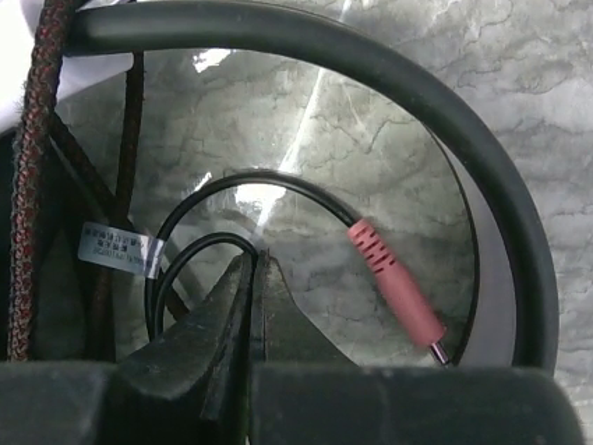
the spot at (52, 78) z distance from camera: 7.9 centimeters.
the spot at (275, 109) z-depth: 13.5 centimeters.
camera range to the spot at (433, 17): 11.9 centimeters.
camera-to-spot at (283, 176) distance: 14.1 centimeters.
the spot at (269, 89) range from camera: 13.3 centimeters.
estimated depth of the spot at (466, 109): 9.7 centimeters.
